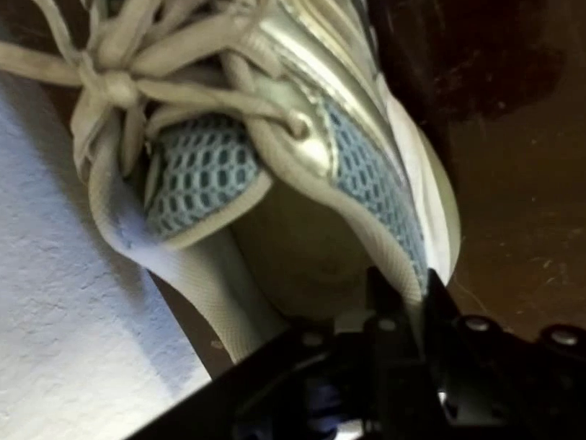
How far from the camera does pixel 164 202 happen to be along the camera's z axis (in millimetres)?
114

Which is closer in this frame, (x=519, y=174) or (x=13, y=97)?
(x=519, y=174)

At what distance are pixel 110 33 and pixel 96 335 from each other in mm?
252

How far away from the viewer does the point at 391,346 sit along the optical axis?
116 mm

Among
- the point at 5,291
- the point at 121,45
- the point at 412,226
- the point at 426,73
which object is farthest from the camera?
the point at 5,291

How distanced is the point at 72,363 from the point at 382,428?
0.860 feet

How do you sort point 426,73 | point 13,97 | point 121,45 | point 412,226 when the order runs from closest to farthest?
point 121,45
point 412,226
point 426,73
point 13,97

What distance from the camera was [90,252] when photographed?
0.324 meters

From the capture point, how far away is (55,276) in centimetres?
30.1

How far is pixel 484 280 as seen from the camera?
250 mm

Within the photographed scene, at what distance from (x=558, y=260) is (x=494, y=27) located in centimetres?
10.8

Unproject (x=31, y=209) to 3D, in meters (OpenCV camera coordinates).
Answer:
(-0.143, -0.005, 0.295)

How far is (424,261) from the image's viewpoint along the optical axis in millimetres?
152

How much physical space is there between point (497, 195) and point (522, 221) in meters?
0.017

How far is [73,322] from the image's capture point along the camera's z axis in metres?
0.307

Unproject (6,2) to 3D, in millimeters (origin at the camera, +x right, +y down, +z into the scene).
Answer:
(-131, -99, 251)

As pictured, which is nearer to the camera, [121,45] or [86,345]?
[121,45]

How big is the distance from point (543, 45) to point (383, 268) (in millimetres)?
117

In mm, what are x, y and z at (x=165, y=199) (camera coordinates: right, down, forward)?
(-27, -4, 114)

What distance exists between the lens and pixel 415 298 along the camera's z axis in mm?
145

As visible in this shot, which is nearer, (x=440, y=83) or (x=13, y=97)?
(x=440, y=83)

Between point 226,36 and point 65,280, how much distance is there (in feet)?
0.804

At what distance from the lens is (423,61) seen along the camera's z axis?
8.25 inches
